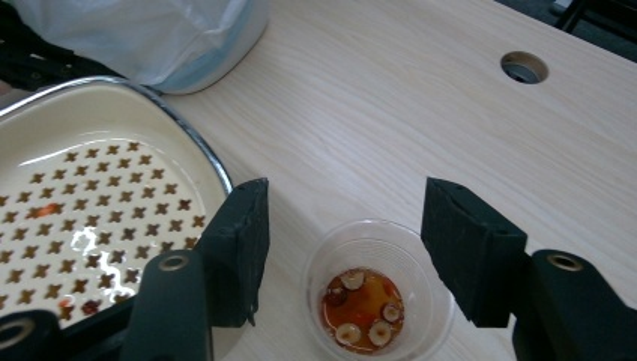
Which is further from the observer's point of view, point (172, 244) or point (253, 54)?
point (253, 54)

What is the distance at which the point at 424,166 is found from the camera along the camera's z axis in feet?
0.957

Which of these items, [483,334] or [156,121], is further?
[483,334]

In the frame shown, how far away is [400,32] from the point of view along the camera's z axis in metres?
0.378

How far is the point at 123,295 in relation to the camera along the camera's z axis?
0.144 meters

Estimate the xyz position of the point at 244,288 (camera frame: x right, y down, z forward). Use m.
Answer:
(-0.016, 0.024, 0.073)

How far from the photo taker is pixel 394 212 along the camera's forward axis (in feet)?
0.887

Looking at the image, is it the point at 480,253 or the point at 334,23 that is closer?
the point at 480,253

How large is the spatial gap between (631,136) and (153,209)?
0.407 m

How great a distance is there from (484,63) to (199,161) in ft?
1.085

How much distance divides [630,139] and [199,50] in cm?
40.3

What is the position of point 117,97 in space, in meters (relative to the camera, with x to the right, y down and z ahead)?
(-0.105, -0.044, 0.170)

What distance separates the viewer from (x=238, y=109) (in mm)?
326

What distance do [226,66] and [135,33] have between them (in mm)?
96

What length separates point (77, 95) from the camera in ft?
0.554

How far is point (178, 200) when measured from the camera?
164 millimetres

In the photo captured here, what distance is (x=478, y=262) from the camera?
7.2 cm
